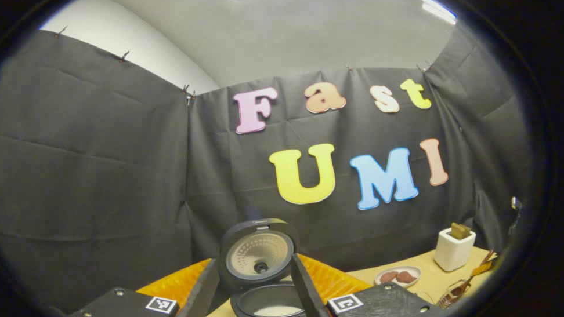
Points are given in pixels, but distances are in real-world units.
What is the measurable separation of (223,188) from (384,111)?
1137mm

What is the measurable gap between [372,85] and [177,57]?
2568mm

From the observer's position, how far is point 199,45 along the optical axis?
7.142 ft

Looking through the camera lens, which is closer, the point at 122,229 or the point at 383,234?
the point at 122,229

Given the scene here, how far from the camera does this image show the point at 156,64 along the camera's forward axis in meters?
1.567

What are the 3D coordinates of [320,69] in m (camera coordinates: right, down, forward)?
(0.320, -0.765, 1.254)

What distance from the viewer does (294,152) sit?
102.3 centimetres

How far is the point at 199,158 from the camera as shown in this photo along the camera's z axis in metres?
1.080

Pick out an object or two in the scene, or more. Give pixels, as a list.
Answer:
- wire chopstick holder [454,294]

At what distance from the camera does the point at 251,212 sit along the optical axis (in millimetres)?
942

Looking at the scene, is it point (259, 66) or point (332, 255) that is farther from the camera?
point (259, 66)

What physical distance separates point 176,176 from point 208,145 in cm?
30.8

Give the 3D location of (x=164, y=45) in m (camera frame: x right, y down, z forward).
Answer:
(-1.512, -1.830, 1.712)

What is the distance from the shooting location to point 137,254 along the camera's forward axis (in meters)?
0.538

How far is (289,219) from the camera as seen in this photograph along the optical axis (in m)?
0.909

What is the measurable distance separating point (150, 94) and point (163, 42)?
1.721 m

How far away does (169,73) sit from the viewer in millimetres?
1826
